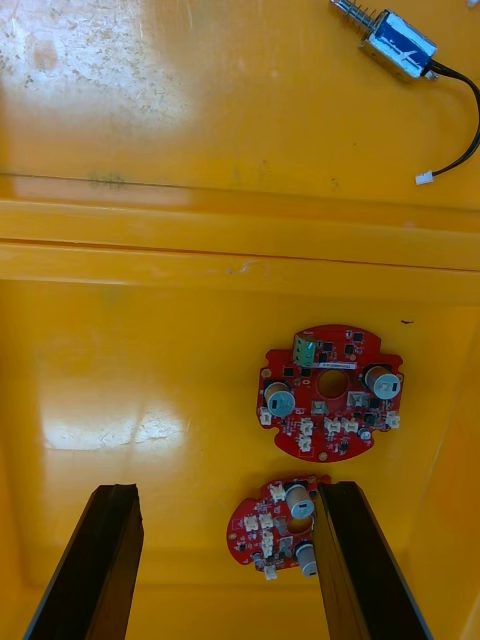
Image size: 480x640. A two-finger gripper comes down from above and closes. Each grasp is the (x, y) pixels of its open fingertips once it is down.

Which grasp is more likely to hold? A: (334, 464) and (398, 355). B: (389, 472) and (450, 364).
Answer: A

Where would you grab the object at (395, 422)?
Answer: [[262, 445], [318, 329]]

